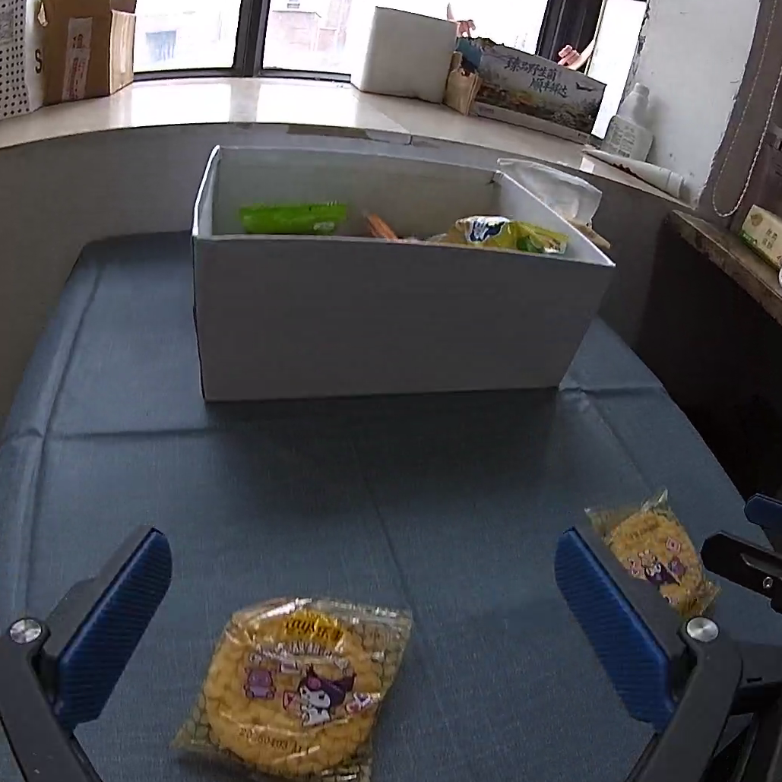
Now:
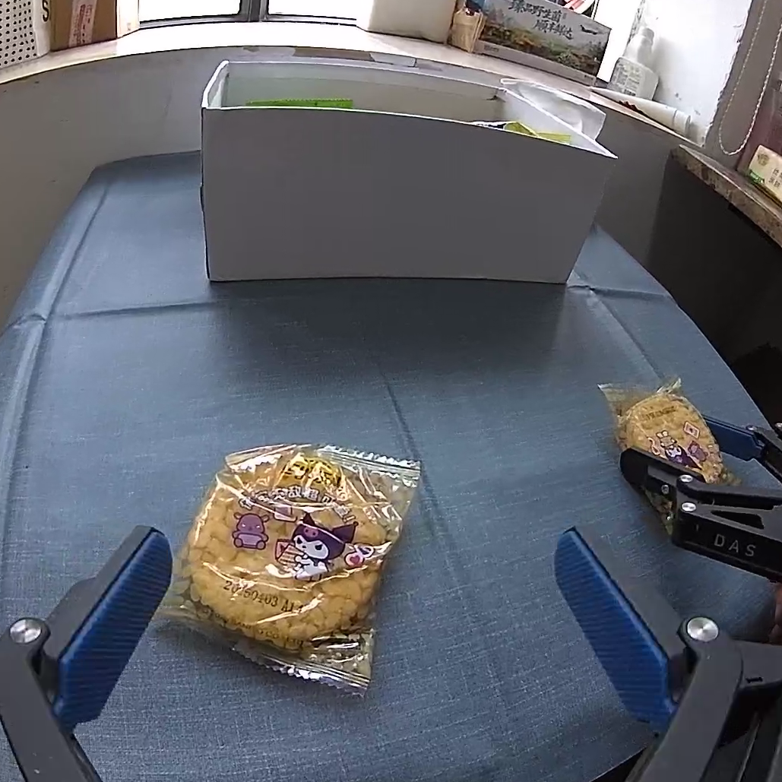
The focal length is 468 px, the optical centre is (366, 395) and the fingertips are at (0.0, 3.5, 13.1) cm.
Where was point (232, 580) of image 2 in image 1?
[246, 727]
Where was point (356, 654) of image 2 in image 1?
out of view
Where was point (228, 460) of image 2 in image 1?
[235, 618]
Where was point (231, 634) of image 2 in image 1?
[247, 767]
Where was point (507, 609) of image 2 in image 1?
[489, 733]
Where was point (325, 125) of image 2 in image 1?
[320, 256]
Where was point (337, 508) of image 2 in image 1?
[338, 661]
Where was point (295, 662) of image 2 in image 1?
out of view
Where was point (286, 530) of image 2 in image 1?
[292, 682]
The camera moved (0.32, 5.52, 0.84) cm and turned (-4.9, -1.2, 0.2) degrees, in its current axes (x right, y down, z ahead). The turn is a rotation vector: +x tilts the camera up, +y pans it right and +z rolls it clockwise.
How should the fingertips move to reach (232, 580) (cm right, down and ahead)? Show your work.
Match in image 1: (246, 727)
Lens distortion: too large to triangulate
Depth ≈ 15.4 cm
Right of the camera ≈ -4.8 cm
Down from the camera ≈ 6.6 cm
From the fingertips = (right, down, depth) - fingertips = (-4.8, 6.6, 15.4) - (0.0, 3.5, 13.1) = (-4.8, 3.1, 2.3) cm
Would closing now pinch that exact spot? no
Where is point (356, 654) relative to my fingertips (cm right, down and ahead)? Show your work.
Match in image 1: out of view, so can't triangulate
Depth ≈ 14.9 cm
Right of the camera ≈ -0.4 cm
Down from the camera ≈ 9.3 cm
From the fingertips = (right, down, depth) - fingertips = (-0.4, 9.3, 14.9) - (0.0, 3.5, 13.1) = (-0.4, 5.8, 1.8) cm
Would closing now pinch that exact spot? no
